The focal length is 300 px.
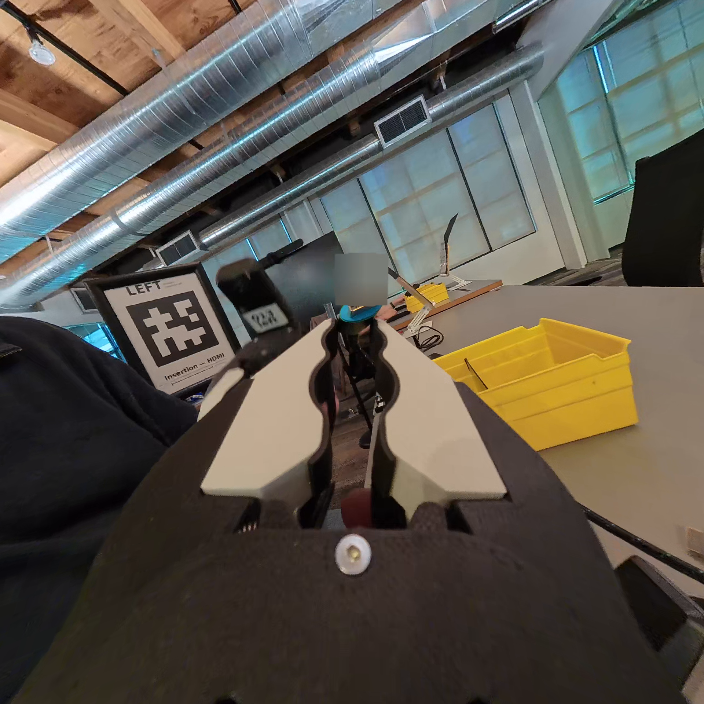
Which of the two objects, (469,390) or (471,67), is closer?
(469,390)

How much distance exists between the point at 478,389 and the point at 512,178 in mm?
5499

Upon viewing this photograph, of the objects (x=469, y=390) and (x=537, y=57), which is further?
(x=537, y=57)

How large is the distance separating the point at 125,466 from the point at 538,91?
19.129 feet

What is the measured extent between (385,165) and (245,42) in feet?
10.56

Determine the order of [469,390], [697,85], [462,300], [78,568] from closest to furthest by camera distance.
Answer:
[469,390], [78,568], [462,300], [697,85]

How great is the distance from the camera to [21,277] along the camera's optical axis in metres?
3.56

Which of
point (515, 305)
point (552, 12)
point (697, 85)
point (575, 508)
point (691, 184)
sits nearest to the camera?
point (575, 508)

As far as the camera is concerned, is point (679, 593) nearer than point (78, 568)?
Yes

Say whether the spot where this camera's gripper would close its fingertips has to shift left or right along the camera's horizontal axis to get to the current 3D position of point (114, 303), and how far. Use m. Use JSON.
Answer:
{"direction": "left", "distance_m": 0.522}

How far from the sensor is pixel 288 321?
0.32m

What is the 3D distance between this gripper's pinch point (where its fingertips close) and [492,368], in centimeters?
45.8

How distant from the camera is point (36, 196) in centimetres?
251.6

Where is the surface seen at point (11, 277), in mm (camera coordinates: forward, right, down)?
(3567, -4107, -906)

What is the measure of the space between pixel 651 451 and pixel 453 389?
13.94 inches

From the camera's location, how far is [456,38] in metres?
2.76

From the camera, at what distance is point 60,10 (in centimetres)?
194.8

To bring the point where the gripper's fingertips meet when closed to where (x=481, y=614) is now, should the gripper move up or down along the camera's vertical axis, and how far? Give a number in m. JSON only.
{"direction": "down", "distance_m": 0.053}

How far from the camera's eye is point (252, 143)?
2941 mm

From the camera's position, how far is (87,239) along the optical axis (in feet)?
11.05

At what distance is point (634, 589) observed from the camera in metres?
0.15

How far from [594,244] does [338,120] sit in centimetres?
405.4

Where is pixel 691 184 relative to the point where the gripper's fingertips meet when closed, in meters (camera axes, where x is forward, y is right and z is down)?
(0.665, 0.940, -0.449)

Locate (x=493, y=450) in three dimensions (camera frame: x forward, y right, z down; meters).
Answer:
(0.072, 0.035, 0.024)

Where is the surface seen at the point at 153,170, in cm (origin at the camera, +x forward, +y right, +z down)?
(347.4, -233.1, -213.7)

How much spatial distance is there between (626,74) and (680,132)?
3.554 ft

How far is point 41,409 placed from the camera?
0.29 meters
